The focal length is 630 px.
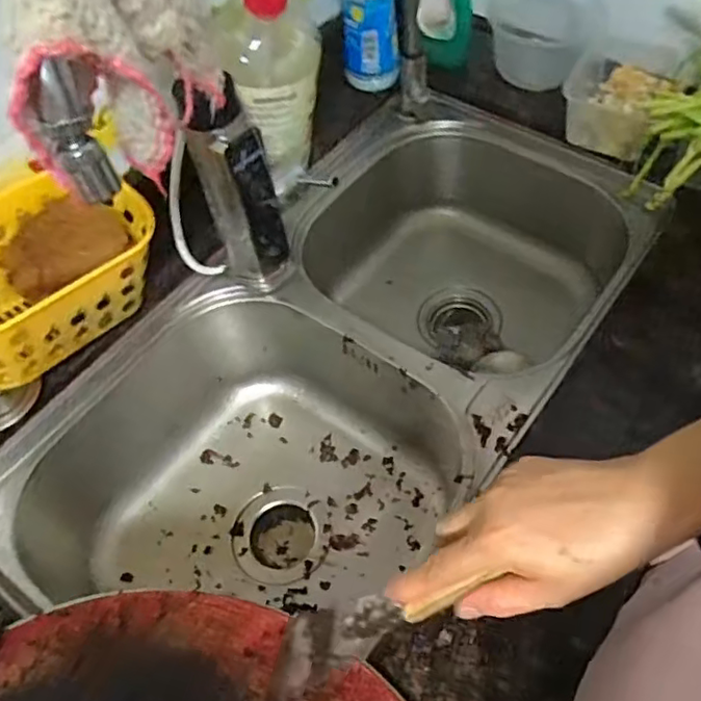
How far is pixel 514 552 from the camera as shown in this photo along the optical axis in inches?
12.18

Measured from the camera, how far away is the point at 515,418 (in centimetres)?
57.1

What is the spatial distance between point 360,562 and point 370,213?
51.0 centimetres

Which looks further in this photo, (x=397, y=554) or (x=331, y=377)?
(x=331, y=377)

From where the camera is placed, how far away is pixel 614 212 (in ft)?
2.478

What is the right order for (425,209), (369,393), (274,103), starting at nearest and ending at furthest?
(274,103) → (369,393) → (425,209)

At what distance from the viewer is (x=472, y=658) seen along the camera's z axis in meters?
0.432

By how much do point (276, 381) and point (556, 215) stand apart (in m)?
0.428

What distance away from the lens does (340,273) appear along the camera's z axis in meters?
0.992

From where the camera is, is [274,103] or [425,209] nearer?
[274,103]

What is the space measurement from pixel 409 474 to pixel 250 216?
342 millimetres

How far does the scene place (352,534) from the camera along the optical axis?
71.0 centimetres

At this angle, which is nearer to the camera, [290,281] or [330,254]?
[290,281]

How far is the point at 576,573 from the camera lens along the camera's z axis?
30.1 cm

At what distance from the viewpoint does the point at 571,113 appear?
2.473ft

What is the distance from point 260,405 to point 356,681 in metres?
0.440

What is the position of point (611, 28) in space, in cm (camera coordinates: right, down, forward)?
(34.5, -42.2, 84.6)

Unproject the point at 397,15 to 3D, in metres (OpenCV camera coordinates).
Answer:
(0.058, -0.393, 0.770)

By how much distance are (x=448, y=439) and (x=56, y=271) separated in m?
0.421

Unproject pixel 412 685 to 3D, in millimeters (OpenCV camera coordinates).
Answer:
(44, 239, 429)

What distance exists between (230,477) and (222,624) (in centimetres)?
35.4

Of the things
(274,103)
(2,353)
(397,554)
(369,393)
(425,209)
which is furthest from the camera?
(425,209)

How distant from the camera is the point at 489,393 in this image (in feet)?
1.937
